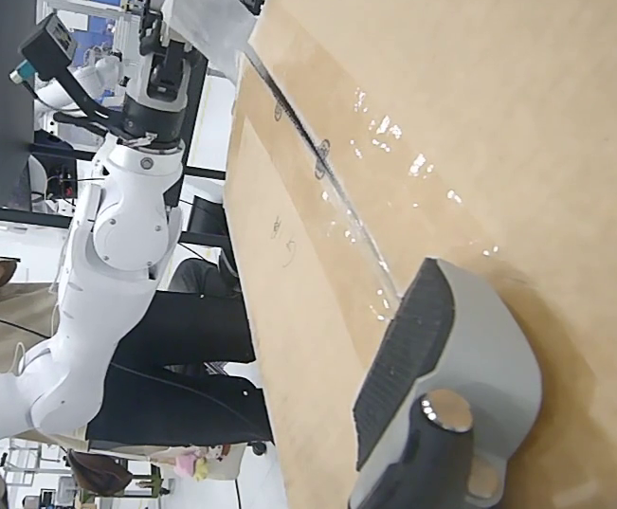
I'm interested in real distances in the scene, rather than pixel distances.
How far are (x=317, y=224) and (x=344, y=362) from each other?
2.43 inches

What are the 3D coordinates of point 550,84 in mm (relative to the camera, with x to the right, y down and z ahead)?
(50, -35, 106)

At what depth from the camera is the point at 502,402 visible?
0.290 feet

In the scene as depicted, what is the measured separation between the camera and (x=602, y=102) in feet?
0.313

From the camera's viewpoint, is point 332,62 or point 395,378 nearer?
point 395,378

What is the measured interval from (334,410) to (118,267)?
0.334 metres

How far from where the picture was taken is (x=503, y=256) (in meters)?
0.111

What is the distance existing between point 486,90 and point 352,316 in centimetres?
9.5

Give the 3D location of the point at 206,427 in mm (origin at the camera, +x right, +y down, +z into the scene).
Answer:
(-195, 339, 873)

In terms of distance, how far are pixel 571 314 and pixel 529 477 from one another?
0.032 meters

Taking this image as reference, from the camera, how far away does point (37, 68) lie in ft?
1.091

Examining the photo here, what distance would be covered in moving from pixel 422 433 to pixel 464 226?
6.0cm

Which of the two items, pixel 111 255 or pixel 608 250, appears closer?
pixel 608 250

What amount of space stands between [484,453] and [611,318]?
0.104 feet

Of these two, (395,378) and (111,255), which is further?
(111,255)

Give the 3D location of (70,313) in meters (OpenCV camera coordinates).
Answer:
(-0.259, 0.070, 0.468)

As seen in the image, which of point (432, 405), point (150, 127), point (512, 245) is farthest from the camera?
point (150, 127)

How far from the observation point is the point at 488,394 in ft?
0.290

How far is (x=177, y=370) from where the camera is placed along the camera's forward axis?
91.1 centimetres

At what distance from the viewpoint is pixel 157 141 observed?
0.400 meters

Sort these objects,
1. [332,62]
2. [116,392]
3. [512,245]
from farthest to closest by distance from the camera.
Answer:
[116,392], [332,62], [512,245]

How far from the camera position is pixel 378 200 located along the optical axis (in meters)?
0.172

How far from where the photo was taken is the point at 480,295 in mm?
101
